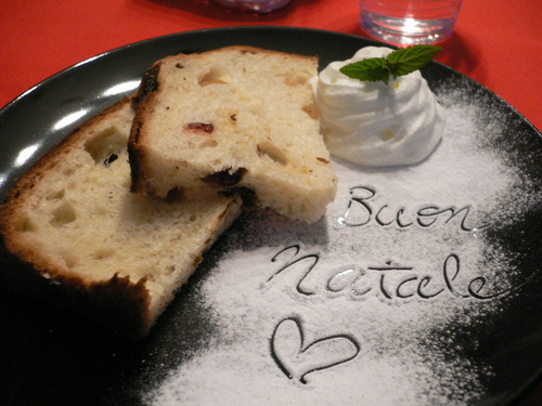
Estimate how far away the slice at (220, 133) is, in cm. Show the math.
Endpoints: (128, 152), (329, 153)
Actual size ≈ 9.2 cm
Size in pixels = √((329 - 128)² + (153 - 152)²) = 201 px
Focal length ≈ 550 px
Depth = focal length × actual size / size in pixels = 550 × 9.2 / 201 = 25.2 cm
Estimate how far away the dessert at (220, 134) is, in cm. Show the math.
Endpoints: (128, 155), (330, 156)
Actual size ≈ 9.2 cm
Size in pixels = √((330 - 128)² + (156 - 155)²) = 202 px
Depth = focal length × actual size / size in pixels = 550 × 9.2 / 202 = 25.0 cm
